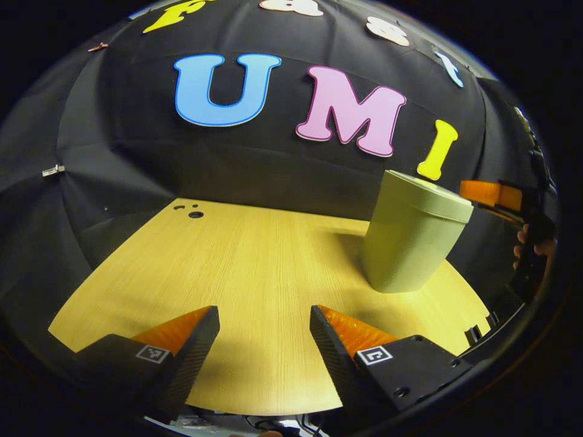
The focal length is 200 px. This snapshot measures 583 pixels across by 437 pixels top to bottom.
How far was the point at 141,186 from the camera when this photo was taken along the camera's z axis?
1.942 ft

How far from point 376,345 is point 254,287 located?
0.332 meters

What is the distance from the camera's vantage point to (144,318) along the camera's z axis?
22.1 cm

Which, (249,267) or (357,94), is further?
(357,94)

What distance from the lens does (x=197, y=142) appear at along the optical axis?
546mm

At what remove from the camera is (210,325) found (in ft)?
0.372

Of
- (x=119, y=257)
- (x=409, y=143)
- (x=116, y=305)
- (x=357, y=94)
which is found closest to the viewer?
(x=116, y=305)

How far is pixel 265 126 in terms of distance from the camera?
0.541m

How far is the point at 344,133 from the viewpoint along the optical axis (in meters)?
0.560

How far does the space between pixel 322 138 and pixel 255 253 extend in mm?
448

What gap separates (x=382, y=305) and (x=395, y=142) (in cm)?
59.1

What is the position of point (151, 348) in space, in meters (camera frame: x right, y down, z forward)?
(-0.066, 0.074, 0.056)

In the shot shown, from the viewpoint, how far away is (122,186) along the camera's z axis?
1.764 ft

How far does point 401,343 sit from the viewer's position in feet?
0.232

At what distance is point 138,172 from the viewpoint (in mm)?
562

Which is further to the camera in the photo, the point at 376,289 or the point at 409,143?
the point at 409,143

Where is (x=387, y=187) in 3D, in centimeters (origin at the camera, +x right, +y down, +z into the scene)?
(22.5, -8.3, 41.1)

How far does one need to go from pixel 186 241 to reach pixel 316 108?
0.592 meters

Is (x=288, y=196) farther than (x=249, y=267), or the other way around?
(x=288, y=196)

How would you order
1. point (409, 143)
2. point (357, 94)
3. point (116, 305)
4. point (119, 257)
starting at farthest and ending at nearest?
point (409, 143), point (357, 94), point (119, 257), point (116, 305)

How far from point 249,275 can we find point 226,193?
414 mm

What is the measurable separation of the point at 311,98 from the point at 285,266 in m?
0.560

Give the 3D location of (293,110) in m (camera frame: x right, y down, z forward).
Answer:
(0.020, -0.378, 0.515)
